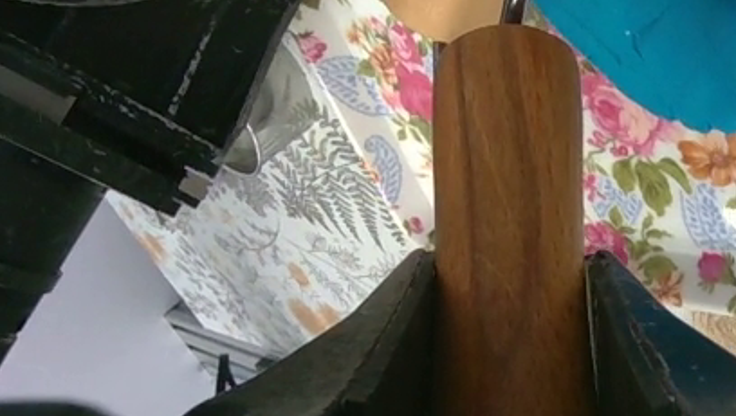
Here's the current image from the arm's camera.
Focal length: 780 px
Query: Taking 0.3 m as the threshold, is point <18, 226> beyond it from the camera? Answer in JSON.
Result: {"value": false}
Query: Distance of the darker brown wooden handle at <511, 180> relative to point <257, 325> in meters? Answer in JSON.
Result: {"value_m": 0.562}
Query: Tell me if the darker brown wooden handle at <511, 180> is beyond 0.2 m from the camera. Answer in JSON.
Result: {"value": false}
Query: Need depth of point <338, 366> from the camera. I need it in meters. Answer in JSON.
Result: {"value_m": 0.091}
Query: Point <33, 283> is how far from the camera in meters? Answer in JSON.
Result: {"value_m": 0.267}
